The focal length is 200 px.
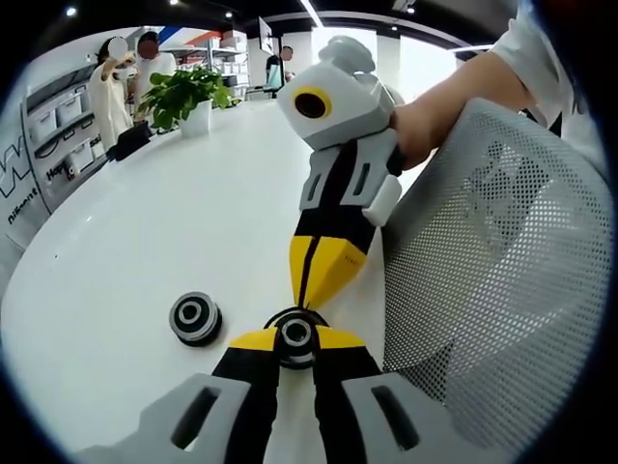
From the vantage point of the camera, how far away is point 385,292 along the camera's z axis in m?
0.181

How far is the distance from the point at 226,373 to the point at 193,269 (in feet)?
0.495

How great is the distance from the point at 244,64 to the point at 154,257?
461.1 cm

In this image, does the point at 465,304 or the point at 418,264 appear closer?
the point at 465,304

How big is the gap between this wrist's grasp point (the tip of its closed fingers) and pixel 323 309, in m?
0.040

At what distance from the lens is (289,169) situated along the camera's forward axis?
336 millimetres

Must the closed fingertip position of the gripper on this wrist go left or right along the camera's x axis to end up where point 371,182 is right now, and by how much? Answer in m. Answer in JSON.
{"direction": "right", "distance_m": 0.036}

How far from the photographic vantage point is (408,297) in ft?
0.514

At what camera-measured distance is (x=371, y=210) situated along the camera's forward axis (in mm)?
112

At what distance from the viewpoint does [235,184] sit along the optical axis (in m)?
0.306

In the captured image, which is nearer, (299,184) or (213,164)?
(299,184)

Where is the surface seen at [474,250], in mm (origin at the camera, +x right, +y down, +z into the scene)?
(128, 11, 117)

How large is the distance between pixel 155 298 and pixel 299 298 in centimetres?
14.7

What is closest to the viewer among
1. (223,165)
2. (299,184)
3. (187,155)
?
(299,184)

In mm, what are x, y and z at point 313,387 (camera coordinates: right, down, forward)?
(5, 101, 109)

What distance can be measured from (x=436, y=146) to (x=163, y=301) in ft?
1.049

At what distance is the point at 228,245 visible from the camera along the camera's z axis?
0.207 meters

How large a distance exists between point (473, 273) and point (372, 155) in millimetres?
114

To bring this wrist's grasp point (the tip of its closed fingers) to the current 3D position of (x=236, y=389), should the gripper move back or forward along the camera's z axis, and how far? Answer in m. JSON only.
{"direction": "back", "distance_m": 0.067}

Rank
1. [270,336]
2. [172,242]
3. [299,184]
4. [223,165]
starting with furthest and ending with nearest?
1. [223,165]
2. [299,184]
3. [172,242]
4. [270,336]

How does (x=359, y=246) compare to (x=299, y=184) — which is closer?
(x=359, y=246)

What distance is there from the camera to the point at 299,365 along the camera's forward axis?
4.39 inches

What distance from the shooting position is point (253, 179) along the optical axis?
12.42 inches

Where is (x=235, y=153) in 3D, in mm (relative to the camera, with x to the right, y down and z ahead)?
(-162, -188, 419)

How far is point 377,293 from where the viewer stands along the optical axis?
0.164m

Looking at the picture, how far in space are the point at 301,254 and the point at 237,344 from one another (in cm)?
7.1

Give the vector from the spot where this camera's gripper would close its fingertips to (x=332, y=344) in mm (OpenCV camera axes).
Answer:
(10, -4, -24)
